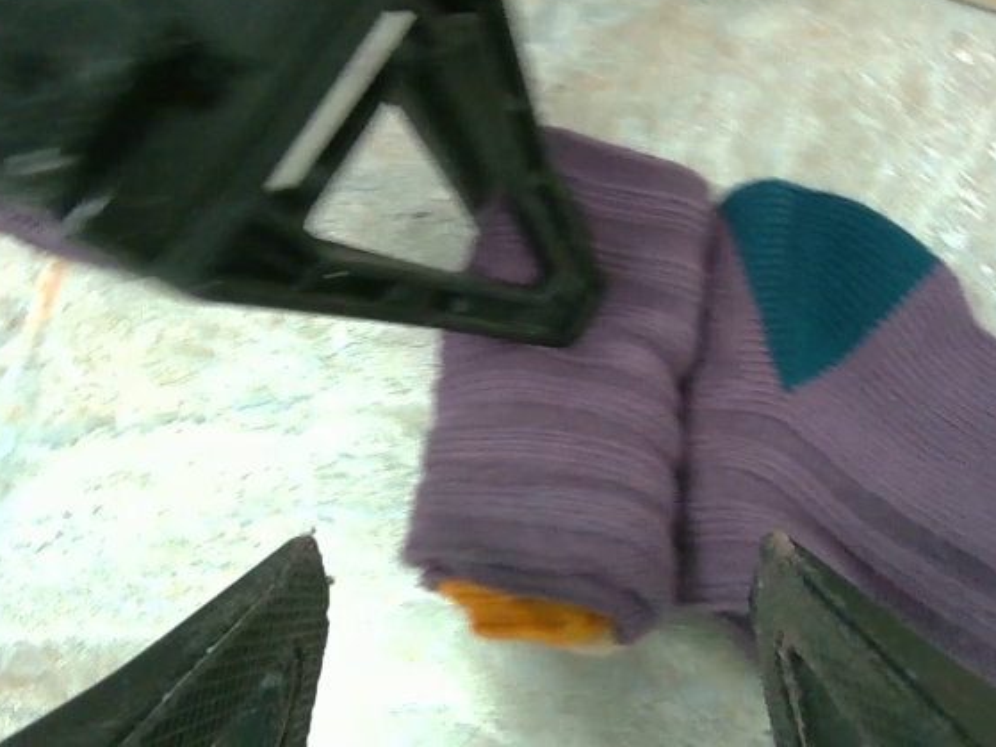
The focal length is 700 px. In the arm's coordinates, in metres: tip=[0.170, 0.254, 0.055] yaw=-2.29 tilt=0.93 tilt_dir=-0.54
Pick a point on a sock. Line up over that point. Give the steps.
Sock: at (546, 505)
Spot straight below the gripper: (571, 588)
Error right in the image ≈ -0.004 m
Error up in the image ≈ 0.014 m
Image right, in the arm's axes = (cos(yaw), sin(yaw)) = (cos(-2.29), sin(-2.29)) = (-0.659, -0.752)
Image up, in the arm's axes = (-sin(yaw), cos(yaw)) = (0.752, -0.659)
Move = error right × image right + error up × image up = -0.004 × (-0.659, -0.752) + 0.014 × (0.752, -0.659) = (0.013, -0.006) m
Target = tip + move = (0.170, 0.254) + (0.013, -0.006) = (0.183, 0.248) m
Distance to move = √(0.013² + (-0.006)²) = 0.014 m
Lined up already (within 0.02 m)? 0.014 < 0.02, so yes
